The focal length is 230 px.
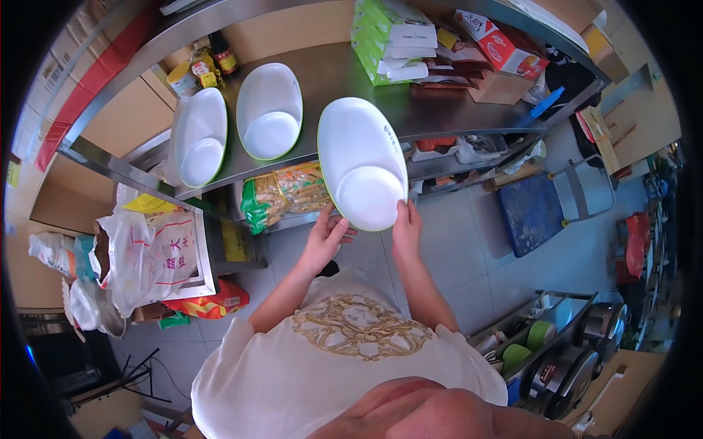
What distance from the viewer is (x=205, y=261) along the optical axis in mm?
734

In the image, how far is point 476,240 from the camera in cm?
162.9

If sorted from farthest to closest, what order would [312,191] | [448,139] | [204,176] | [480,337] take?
[480,337] → [448,139] → [312,191] → [204,176]

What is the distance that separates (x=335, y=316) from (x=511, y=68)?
2.734 feet

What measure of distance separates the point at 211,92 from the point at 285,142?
0.371 m

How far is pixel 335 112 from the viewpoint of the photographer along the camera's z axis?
20.87 inches

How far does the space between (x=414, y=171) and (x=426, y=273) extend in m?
0.734

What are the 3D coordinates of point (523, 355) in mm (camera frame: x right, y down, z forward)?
(994, 770, 821)

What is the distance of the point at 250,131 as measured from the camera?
20.94 inches

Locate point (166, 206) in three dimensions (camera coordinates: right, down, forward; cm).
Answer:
(-73.5, -5.8, 68.3)

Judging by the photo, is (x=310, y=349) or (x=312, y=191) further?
(x=312, y=191)

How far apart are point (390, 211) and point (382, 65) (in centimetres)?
39.7

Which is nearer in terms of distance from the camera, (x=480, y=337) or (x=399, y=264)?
(x=399, y=264)

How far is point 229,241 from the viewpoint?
3.904 feet

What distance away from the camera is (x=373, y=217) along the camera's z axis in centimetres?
47.5

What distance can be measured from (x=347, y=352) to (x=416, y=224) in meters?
0.299

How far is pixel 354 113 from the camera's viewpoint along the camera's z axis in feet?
1.744

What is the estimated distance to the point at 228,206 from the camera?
3.344 ft

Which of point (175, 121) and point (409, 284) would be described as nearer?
point (409, 284)

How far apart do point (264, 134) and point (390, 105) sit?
0.380 m

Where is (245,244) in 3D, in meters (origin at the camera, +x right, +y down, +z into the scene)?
(-0.668, 0.147, 1.333)

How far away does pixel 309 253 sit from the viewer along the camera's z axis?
1.426ft

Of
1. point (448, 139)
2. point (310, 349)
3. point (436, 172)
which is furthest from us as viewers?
point (436, 172)
